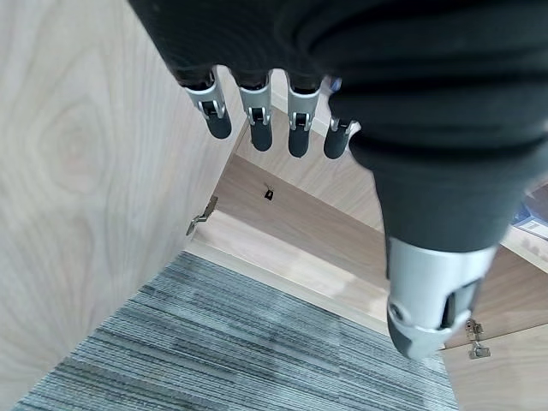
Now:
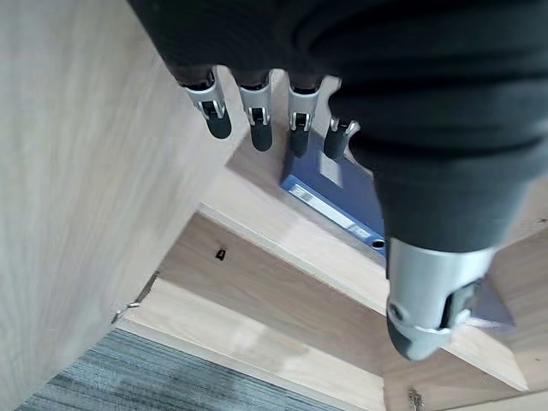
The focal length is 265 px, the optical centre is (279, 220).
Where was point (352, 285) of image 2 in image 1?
hidden
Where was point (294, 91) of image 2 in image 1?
on the gripper
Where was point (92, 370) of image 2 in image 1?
[170, 283]
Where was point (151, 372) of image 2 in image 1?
[219, 289]
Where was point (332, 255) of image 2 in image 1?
hidden
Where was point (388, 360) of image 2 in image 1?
hidden
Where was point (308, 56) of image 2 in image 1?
on the gripper
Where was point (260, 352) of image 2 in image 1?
[314, 278]
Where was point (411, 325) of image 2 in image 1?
on the gripper
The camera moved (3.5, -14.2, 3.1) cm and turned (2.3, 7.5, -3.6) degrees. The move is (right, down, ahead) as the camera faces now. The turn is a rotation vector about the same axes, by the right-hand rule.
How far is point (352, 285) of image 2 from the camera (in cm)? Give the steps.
Same point in image 1: hidden, so can't triangulate
Estimated depth ≈ 39.7 cm
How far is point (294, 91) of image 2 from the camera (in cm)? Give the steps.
Same point in image 1: it moves with the camera, so can't triangulate
Estimated depth ≈ 12.7 cm
